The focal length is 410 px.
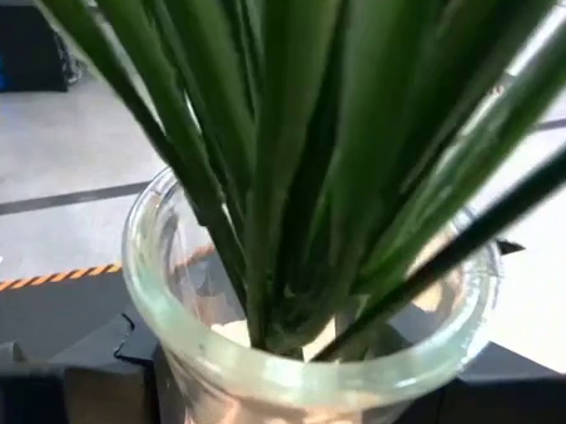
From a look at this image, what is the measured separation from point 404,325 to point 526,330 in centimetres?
22.8

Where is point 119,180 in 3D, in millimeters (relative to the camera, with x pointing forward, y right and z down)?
(1756, -733, -141)

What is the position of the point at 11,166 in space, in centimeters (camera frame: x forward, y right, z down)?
(173.2, -123.7, -20.8)

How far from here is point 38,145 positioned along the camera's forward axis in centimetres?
186.3

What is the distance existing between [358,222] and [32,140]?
2.241m

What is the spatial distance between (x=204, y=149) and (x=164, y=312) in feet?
0.089

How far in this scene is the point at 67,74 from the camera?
223.9 cm

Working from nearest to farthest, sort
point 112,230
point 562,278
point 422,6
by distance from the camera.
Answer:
point 422,6
point 562,278
point 112,230

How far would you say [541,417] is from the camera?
4.8cm

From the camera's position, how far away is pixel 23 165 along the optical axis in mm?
1743

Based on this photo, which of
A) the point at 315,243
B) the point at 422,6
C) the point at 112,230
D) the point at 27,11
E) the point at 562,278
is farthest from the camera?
the point at 27,11

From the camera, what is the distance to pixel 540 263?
306 millimetres

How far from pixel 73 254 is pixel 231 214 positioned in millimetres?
1567

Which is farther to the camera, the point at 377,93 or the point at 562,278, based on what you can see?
the point at 562,278

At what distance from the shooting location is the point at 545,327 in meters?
0.266

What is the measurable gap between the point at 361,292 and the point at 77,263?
1.540m

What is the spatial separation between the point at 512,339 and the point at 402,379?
237 millimetres

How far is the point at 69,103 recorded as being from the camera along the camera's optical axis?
2169mm

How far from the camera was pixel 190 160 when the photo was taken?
64mm

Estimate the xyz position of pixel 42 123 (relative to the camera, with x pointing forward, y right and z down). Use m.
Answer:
(1.996, -1.253, -0.461)

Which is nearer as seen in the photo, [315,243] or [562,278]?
[315,243]

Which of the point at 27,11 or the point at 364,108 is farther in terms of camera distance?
the point at 27,11

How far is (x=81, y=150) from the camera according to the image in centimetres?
188.0
